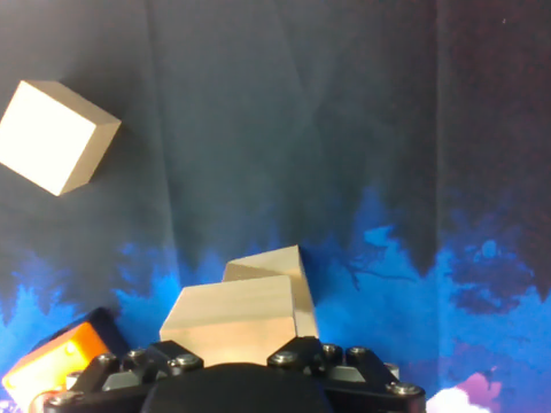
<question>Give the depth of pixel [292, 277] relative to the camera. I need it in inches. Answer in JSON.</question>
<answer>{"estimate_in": 14.6}</answer>
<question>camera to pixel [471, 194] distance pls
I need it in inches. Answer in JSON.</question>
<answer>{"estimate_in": 16.6}</answer>
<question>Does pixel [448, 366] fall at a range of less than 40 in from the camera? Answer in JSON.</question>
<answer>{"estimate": true}</answer>
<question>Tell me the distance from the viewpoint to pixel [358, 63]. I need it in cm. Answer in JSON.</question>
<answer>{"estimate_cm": 40.1}</answer>
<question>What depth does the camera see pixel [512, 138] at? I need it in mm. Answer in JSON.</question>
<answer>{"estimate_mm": 412}</answer>
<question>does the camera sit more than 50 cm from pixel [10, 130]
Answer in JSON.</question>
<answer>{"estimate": false}</answer>
